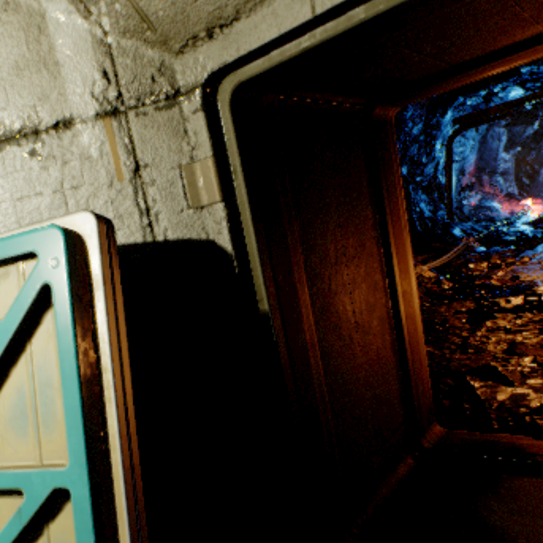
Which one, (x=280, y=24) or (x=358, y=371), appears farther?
(x=358, y=371)

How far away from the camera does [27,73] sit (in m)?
2.20

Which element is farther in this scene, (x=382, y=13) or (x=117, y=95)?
(x=117, y=95)

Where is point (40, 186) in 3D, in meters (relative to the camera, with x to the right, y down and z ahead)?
(-1.04, -0.37, 2.23)

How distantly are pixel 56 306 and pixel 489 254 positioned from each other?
37.1ft

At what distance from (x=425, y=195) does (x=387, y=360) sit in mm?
14610

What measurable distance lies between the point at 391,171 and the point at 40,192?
2315mm

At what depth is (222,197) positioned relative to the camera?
2.24 m

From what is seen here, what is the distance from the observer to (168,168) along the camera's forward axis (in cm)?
226

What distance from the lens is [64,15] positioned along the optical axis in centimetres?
220

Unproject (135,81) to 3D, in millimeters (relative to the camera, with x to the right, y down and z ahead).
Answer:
(-593, -787, 2233)

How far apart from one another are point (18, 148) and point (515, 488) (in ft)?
10.6

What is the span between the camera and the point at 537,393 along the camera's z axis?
4.04 metres

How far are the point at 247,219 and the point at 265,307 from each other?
1.32ft

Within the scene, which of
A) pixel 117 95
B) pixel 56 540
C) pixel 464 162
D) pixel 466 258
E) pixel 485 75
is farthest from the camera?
pixel 464 162

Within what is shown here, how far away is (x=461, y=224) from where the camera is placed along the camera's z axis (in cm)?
1614

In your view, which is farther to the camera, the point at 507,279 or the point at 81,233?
the point at 507,279

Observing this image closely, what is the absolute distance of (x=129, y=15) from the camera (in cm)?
213

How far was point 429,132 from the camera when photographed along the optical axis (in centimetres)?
1551

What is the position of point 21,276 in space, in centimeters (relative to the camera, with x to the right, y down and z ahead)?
(-97, 2, 187)

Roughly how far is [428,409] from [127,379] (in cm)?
266

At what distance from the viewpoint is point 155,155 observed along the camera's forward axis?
88.7 inches

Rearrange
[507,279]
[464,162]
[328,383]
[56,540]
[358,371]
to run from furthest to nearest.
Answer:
[464,162] → [507,279] → [358,371] → [328,383] → [56,540]
